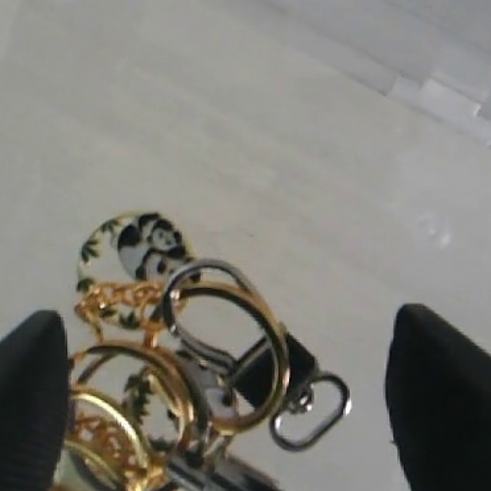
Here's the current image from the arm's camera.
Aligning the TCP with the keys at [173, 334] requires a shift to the left.
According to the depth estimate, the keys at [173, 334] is 12.8 cm from the camera.
